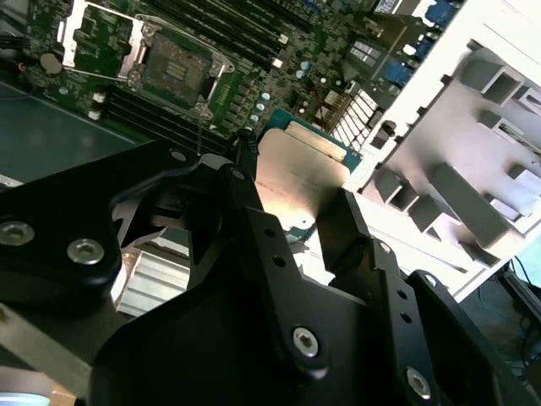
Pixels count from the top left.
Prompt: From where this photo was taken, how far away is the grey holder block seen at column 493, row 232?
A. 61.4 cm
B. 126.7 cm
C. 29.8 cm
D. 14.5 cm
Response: C

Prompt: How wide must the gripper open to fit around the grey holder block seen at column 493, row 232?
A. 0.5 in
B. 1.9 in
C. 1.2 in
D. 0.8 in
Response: C

